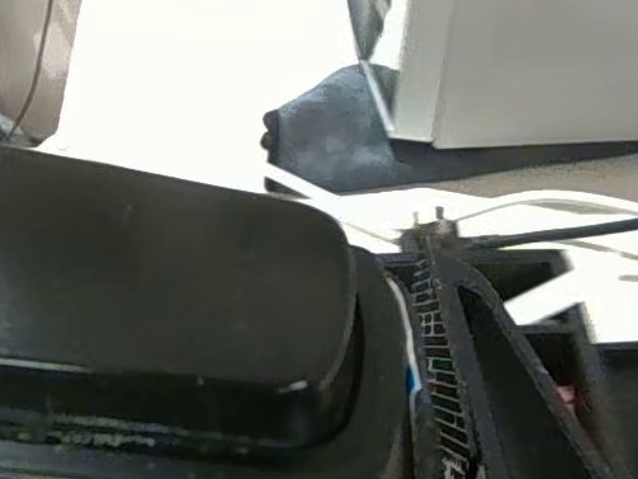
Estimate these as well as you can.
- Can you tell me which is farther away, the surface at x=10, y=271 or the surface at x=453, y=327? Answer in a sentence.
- My answer is the surface at x=453, y=327.
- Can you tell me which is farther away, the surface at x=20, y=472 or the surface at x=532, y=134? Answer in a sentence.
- My answer is the surface at x=532, y=134.
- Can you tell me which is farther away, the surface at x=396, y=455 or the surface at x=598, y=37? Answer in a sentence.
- My answer is the surface at x=598, y=37.
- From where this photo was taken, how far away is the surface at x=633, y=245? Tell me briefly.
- Roughly 52.1 cm from the viewpoint.
